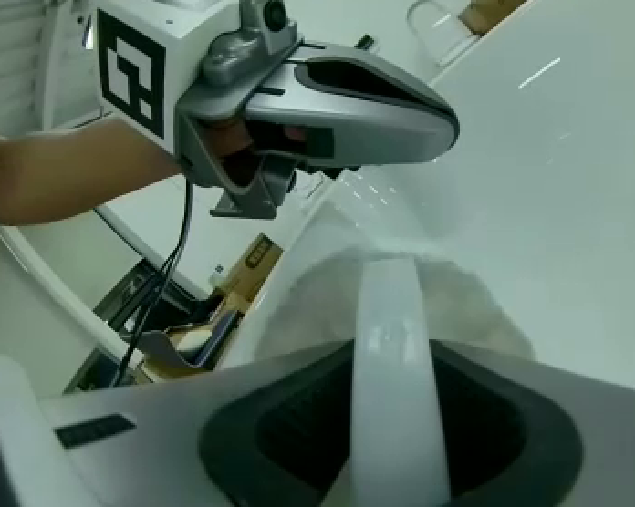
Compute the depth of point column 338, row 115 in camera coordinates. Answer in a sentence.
The camera is 0.12 m from point column 338, row 115.
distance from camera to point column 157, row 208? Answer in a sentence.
The depth is 2.84 m.
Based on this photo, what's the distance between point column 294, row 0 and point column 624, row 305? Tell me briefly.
approx 3.04 m
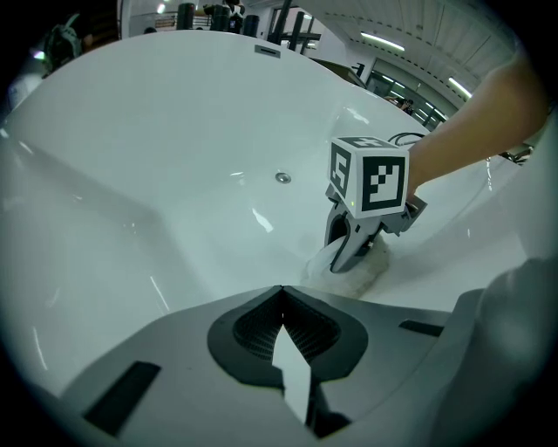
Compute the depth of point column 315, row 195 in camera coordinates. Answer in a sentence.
The camera is 0.50 m from point column 315, row 195.
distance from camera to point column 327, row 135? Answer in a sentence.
The depth is 0.72 m.
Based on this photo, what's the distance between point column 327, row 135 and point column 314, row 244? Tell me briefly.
approx 0.72 m
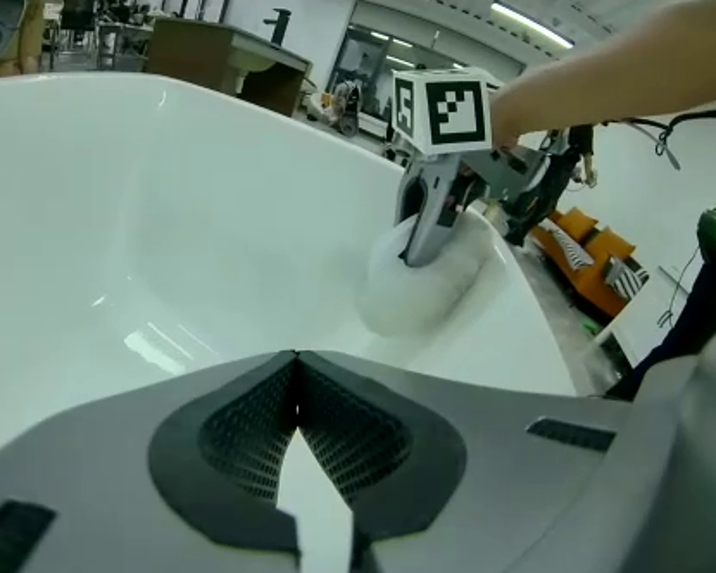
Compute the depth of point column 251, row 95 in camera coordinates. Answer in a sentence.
The camera is 1.25 m from point column 251, row 95.
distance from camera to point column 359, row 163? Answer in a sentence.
The depth is 0.38 m.
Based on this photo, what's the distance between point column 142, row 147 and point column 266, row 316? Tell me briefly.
approx 0.44 m
